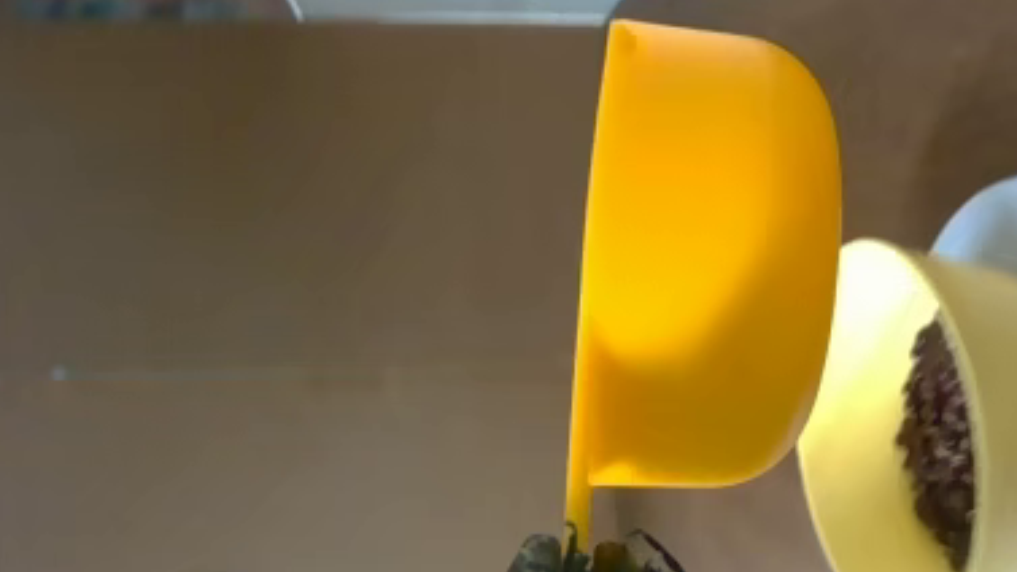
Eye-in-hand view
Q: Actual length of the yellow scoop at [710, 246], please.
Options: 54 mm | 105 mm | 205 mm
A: 54 mm
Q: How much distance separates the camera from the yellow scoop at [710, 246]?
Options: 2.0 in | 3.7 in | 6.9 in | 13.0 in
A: 3.7 in
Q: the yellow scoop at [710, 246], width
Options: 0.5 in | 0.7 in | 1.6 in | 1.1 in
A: 1.1 in
